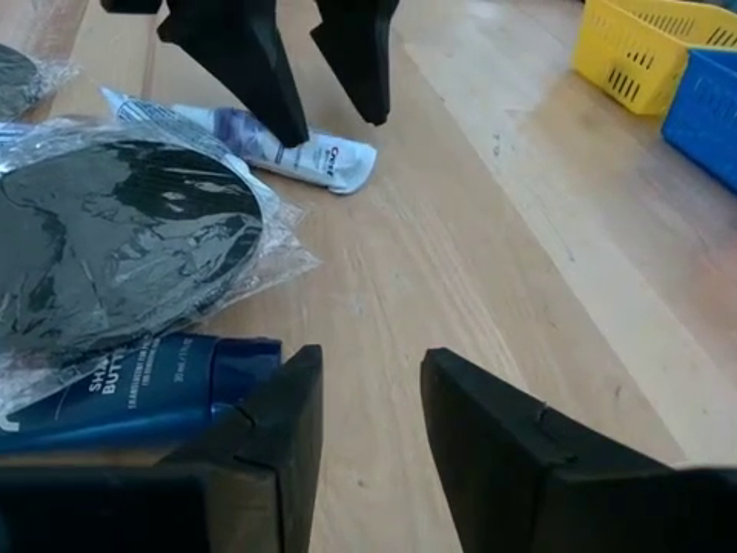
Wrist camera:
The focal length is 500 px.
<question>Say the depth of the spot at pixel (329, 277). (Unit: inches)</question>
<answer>7.9 inches</answer>
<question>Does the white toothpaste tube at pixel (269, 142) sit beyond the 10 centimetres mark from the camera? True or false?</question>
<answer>True</answer>
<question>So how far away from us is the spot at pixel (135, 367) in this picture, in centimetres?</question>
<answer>12.9 centimetres</answer>
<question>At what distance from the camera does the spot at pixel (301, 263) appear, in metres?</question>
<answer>0.201 metres</answer>
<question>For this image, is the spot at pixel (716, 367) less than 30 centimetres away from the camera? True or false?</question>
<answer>True</answer>
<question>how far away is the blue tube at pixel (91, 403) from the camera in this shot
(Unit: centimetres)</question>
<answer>12.2 centimetres</answer>
